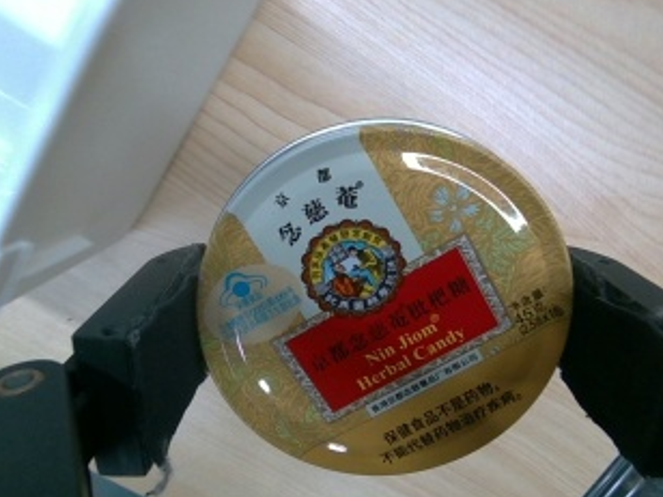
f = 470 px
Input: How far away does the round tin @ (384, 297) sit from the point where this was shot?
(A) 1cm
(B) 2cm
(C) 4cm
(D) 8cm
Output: (D)
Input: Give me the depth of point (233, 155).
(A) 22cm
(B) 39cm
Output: (A)
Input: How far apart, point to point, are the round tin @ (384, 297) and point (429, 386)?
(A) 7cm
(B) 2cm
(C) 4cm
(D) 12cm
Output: (B)
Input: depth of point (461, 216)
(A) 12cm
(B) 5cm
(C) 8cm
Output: (C)
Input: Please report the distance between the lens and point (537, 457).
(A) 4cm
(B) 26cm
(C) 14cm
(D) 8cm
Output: (B)
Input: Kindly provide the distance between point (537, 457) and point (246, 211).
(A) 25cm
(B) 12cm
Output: (A)
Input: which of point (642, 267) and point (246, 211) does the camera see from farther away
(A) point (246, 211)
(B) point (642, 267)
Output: (B)
